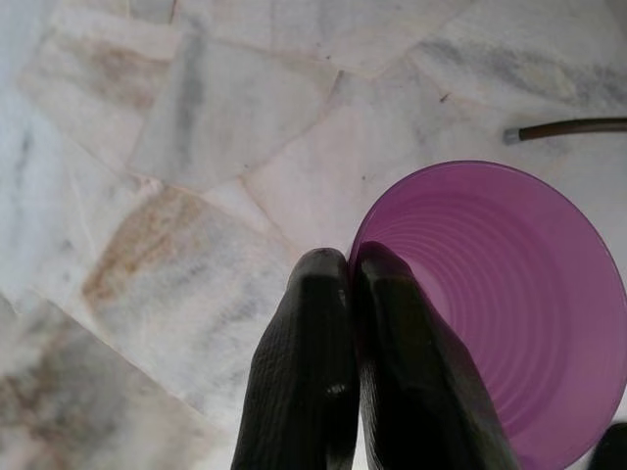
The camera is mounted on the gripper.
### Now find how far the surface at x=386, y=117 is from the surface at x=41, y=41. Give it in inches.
They're about 29.4 in apart.

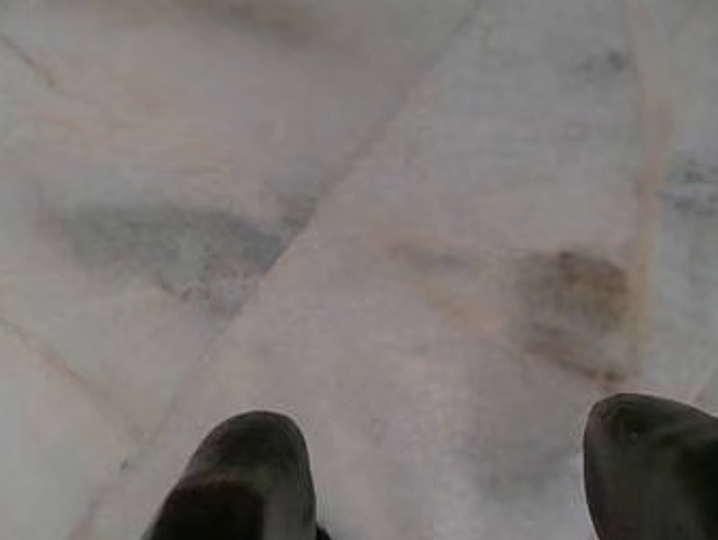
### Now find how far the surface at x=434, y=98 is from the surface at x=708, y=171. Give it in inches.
They're about 8.7 in apart.

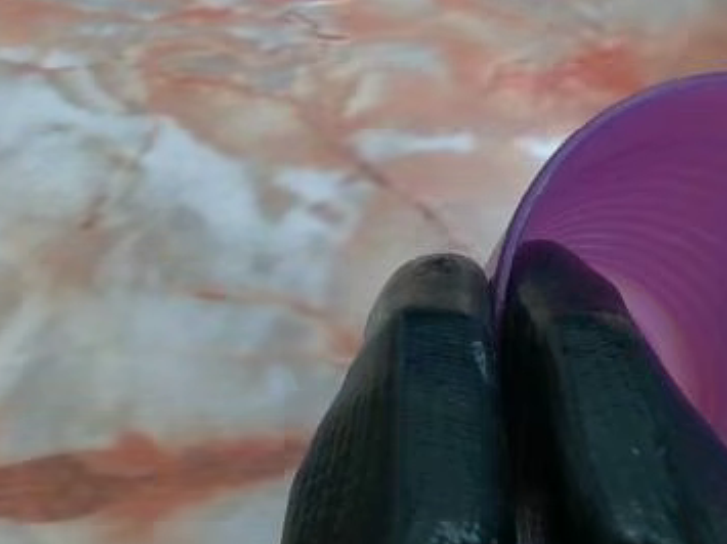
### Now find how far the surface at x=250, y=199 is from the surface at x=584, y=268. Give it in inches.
They're about 6.3 in apart.

